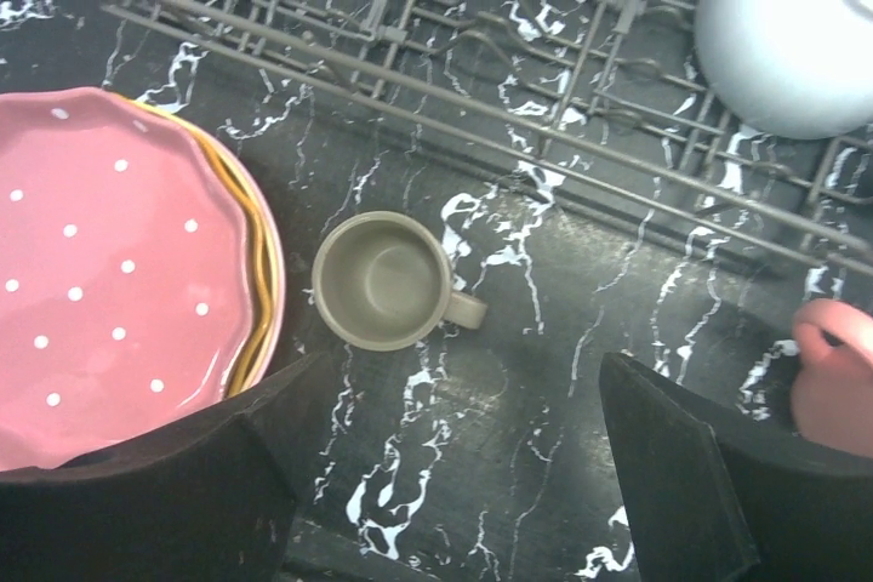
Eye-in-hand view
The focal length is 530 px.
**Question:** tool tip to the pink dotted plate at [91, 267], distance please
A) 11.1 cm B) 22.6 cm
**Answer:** B

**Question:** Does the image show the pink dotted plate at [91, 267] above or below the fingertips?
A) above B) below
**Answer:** A

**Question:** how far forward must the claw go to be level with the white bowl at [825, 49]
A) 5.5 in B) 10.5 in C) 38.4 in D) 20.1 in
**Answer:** A

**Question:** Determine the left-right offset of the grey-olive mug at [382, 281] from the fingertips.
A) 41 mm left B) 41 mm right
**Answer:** A

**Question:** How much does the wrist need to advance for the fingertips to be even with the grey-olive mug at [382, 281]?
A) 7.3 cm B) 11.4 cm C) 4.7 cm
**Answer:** B

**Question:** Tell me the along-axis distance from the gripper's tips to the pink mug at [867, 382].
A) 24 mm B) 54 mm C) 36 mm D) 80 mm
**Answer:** A

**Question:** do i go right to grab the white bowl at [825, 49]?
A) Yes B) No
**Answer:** A

